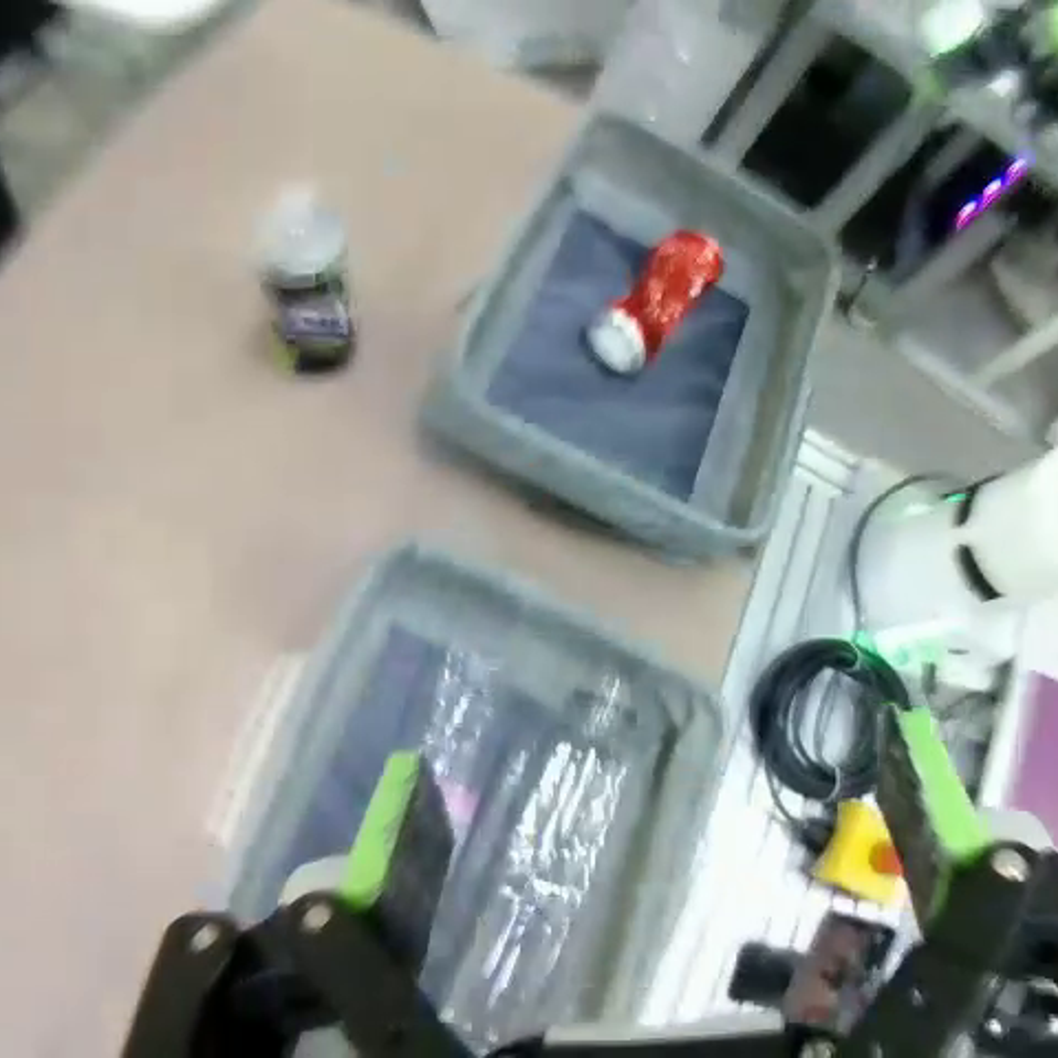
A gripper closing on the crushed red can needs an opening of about 4.1 centimetres.
